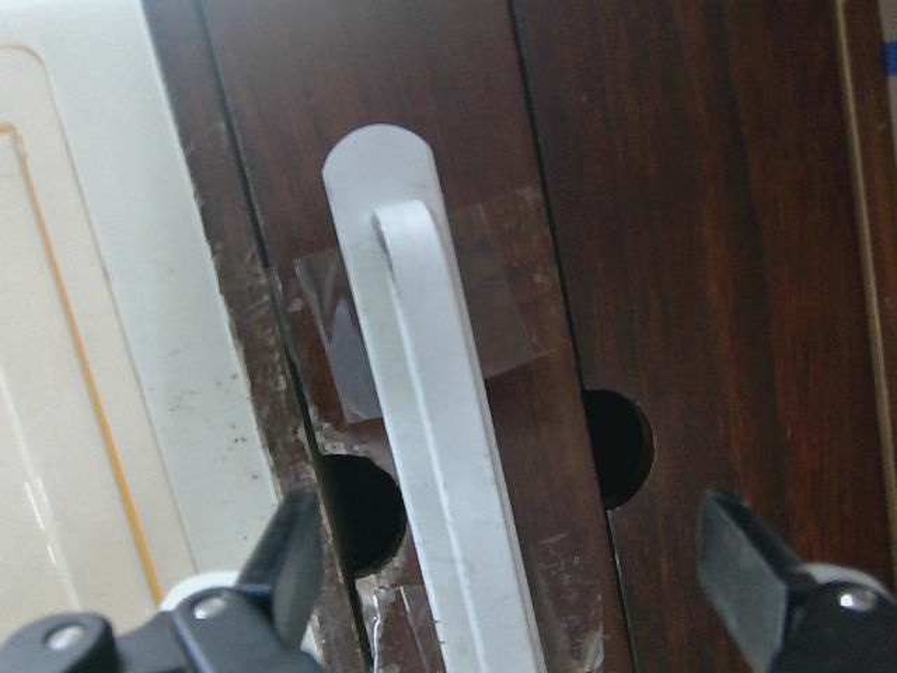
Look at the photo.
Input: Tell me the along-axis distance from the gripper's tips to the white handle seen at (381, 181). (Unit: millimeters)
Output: 21 mm
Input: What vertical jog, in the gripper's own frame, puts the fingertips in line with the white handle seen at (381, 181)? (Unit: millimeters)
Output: up 74 mm
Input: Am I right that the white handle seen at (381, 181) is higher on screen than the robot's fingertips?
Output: yes
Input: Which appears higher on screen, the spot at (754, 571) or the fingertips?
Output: the fingertips
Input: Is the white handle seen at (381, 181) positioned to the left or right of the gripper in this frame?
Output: left
